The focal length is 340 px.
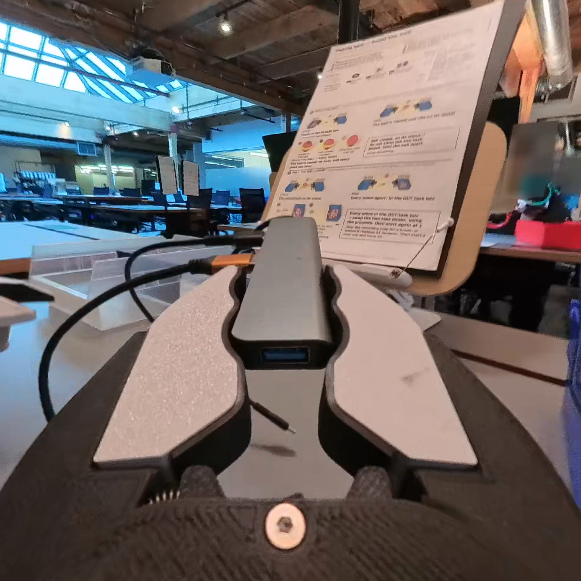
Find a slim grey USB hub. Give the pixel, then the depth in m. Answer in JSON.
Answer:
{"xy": [286, 280], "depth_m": 0.117}

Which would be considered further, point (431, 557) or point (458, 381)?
point (458, 381)

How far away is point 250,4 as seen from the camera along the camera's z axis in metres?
4.58

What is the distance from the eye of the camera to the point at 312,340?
91 mm

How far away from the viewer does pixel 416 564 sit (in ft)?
0.15

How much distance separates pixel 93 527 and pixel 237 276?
0.260 feet

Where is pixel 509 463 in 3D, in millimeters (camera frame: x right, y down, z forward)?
(40, 32, 63)

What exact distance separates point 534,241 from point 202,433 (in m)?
1.90

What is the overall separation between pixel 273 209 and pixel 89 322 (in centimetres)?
33.0

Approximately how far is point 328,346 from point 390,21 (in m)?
6.35

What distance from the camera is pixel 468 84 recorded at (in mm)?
459

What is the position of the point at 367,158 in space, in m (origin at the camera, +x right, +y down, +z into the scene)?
(0.113, -0.196, 0.502)

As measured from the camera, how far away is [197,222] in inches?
154.82

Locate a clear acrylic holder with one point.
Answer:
[101, 280]

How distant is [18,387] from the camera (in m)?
0.33

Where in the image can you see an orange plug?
(231,261)

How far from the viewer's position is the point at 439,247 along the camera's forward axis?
407 millimetres

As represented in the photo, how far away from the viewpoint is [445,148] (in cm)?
44.4

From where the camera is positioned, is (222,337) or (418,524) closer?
(418,524)
